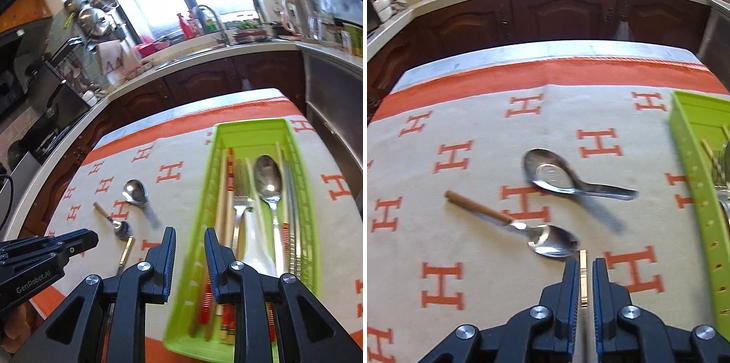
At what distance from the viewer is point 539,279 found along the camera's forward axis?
19.2 centimetres

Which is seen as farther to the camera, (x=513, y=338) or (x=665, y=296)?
(x=665, y=296)

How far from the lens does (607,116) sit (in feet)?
0.977

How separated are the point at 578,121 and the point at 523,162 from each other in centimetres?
9.4

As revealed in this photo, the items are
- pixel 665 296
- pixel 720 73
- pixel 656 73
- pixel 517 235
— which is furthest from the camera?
pixel 720 73

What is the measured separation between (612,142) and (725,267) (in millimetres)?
182

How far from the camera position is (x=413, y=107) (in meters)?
0.355

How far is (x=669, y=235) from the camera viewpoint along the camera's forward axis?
202 mm

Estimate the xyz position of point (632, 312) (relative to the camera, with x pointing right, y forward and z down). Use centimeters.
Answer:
(2.8, 7.2, 4.6)

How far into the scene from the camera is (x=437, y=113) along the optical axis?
333mm

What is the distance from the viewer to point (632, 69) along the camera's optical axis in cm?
36.8

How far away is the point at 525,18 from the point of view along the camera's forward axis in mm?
710

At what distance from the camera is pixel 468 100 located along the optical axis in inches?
13.47

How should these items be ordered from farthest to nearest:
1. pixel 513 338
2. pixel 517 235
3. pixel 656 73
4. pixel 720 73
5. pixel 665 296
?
pixel 720 73 → pixel 656 73 → pixel 517 235 → pixel 665 296 → pixel 513 338

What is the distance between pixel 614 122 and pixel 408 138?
0.957 feet

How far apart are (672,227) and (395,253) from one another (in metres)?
0.288

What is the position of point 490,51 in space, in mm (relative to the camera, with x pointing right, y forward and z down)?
(-133, 450, -275)

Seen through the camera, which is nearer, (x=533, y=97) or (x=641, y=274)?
(x=641, y=274)

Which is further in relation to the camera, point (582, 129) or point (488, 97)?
point (488, 97)

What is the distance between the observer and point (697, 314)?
6.15 inches

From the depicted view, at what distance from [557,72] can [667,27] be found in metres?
0.722

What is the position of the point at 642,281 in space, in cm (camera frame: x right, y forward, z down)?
(7.8, 18.1, 8.6)

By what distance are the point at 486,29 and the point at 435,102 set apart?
0.554 metres
